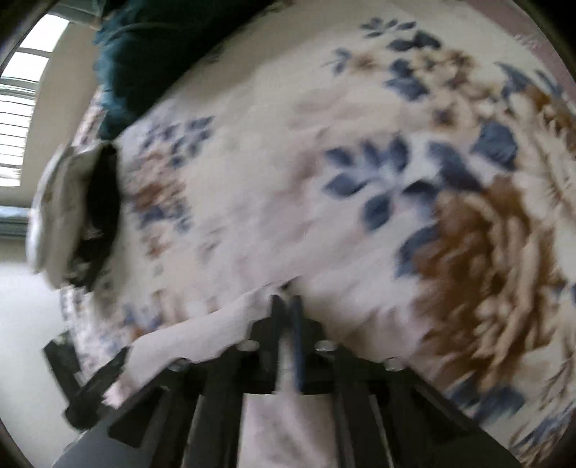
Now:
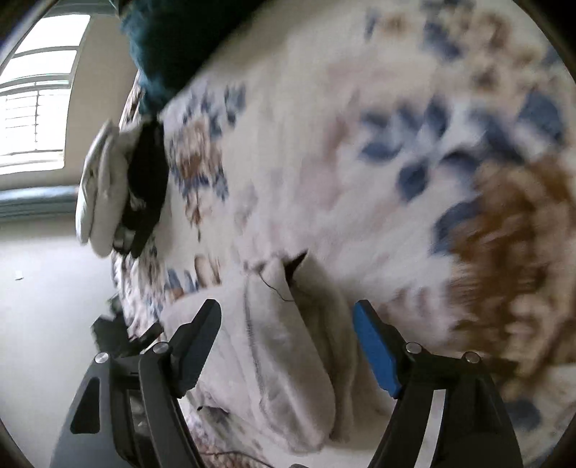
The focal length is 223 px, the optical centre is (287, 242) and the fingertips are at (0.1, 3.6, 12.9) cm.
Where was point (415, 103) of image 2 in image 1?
[380, 139]
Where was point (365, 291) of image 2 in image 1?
[338, 316]
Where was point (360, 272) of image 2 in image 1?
[332, 299]
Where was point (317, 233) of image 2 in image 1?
[286, 265]
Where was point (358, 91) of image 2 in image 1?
[325, 129]
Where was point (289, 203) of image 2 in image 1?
[256, 237]
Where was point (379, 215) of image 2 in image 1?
[346, 245]
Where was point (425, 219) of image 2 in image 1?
[390, 246]
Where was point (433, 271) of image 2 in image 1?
[400, 291]
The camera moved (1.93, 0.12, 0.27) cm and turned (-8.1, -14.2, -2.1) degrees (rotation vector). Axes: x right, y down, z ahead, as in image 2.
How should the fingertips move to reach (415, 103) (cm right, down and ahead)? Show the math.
In image 1: (380, 139)
Lens distortion: too large to triangulate
Depth by eye ~ 11.0 cm
Right of the camera ~ 8.7 cm
Down from the camera ~ -9.4 cm
Offset = (right, down, depth) - fingertips = (8.7, -9.4, 11.0) - (0.1, 3.6, 12.9) = (8.6, -13.0, -1.9) cm
Between the fingers? no
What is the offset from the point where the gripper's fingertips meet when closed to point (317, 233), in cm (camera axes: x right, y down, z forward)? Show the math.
In image 1: (286, 265)
Lens distortion: small
With the camera's turn undone = (286, 265) rotated by (8.1, 14.2, 2.1) degrees = (342, 234)
Disparity in x = 342 - 317 = 25 px
Pixels from centre = 342 - 287 = 55 px
Depth = (focal length * move right - pixels from centre * move ahead) / disparity = (223 * 1.93 - 55 * 0.27) / 25 = (430.39 - 14.85) / 25 = 415.54 / 25 = 16.6 cm
Right of the camera = (x - centre x) * depth / focal length = (317 - 287) * 16.6 / 223 = 2.2 cm
Down from the camera = (y - centre y) * depth / focal length = (233 - 242) * 16.6 / 223 = -0.7 cm
Offset = (right, down, depth) - fingertips = (2.2, -0.7, 16.6) - (0.1, 3.6, 12.9) = (2.1, -4.3, 3.7) cm
Between the fingers? no
